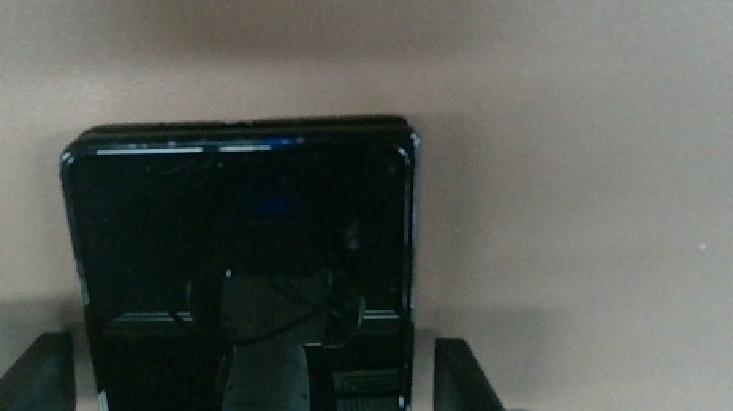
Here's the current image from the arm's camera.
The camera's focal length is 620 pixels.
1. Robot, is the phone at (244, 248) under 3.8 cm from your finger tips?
no
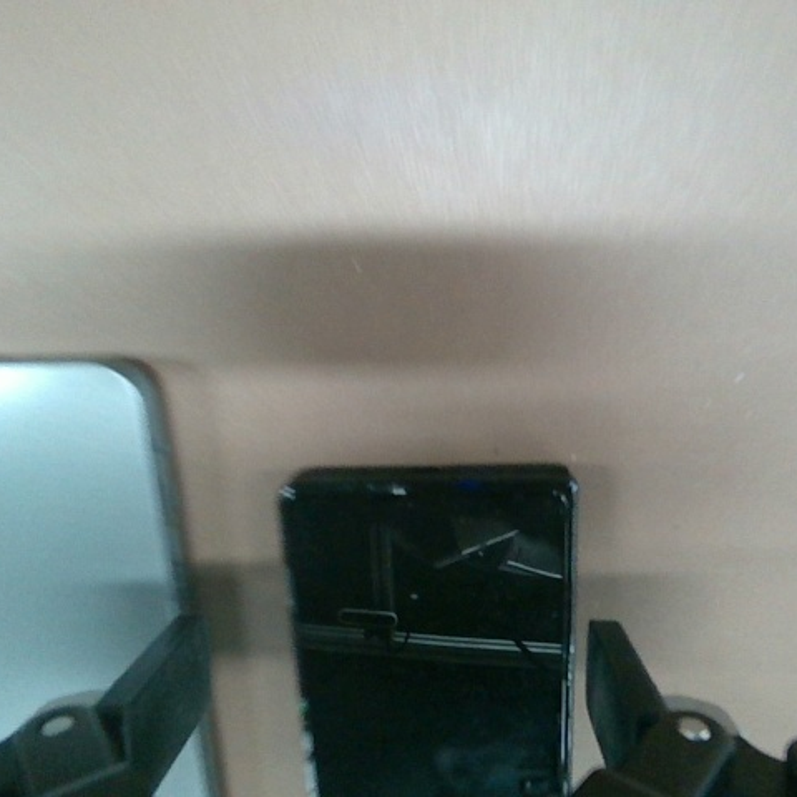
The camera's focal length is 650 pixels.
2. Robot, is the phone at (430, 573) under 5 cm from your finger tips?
yes
